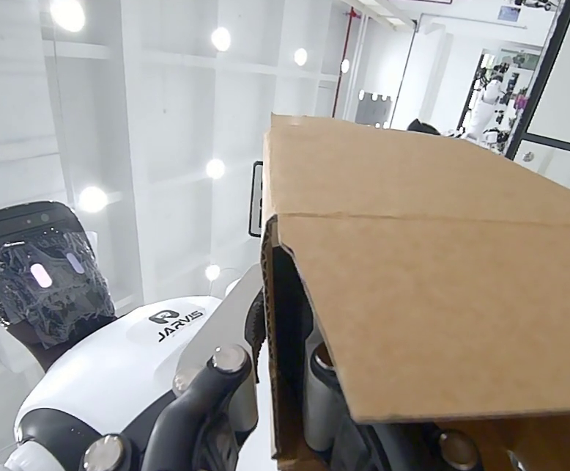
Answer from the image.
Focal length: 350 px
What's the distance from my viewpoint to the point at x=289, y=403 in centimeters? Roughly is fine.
11
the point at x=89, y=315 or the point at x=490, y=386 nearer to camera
point at x=490, y=386
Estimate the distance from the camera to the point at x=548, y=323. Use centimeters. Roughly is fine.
7
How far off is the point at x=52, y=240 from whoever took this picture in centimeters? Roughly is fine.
51
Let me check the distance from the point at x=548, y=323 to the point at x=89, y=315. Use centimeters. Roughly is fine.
58
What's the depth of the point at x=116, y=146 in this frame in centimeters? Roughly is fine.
386
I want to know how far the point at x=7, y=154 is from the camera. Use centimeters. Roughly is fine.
284
